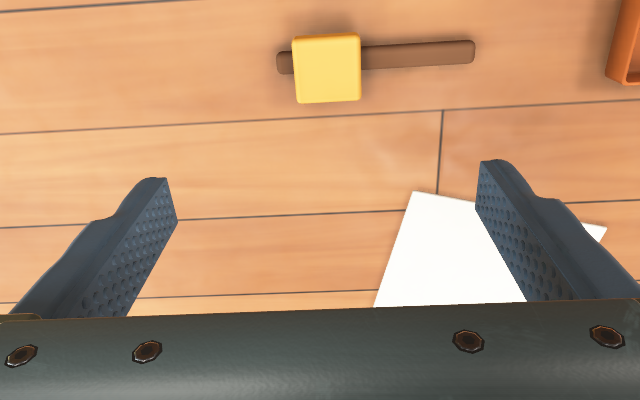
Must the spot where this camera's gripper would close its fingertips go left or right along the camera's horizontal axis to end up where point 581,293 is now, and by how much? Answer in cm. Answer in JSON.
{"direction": "right", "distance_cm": 5.5}

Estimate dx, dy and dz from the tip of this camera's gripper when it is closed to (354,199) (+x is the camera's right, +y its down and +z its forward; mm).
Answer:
(33, 2, 272)

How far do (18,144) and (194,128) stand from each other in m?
0.167

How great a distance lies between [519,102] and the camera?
1.267 feet

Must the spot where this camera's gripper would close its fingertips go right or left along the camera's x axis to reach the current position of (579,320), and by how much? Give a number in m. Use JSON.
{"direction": "right", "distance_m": 0.040}

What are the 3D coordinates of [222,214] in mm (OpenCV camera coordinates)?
(-97, 14, 447)

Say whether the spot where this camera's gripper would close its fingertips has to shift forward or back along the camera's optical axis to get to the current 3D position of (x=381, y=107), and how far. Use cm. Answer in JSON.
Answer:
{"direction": "forward", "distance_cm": 22.7}

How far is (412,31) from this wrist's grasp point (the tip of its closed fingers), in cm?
24.8

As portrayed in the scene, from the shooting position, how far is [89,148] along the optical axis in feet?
1.362

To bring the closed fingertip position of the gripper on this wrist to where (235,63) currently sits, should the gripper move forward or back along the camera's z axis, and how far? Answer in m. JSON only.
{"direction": "forward", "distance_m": 0.211}

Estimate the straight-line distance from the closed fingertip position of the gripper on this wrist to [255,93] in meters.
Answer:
0.247

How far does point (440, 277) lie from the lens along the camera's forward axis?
0.475 meters

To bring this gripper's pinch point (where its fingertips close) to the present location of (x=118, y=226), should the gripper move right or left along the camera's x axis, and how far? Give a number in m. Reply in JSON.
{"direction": "left", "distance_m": 0.060}

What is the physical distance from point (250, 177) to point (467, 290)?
0.261 meters

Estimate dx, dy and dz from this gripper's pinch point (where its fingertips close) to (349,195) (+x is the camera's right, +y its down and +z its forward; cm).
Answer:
(2.8, -0.2, 27.0)

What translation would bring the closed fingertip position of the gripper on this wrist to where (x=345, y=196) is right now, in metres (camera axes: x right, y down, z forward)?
(0.024, -0.001, 0.271)

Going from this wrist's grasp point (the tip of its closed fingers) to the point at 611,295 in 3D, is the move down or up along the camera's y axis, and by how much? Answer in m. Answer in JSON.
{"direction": "down", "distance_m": 0.022}

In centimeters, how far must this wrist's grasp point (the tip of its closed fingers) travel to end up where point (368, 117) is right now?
24.6

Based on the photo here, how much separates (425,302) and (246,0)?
0.350 metres

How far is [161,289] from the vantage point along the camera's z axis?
49.6cm
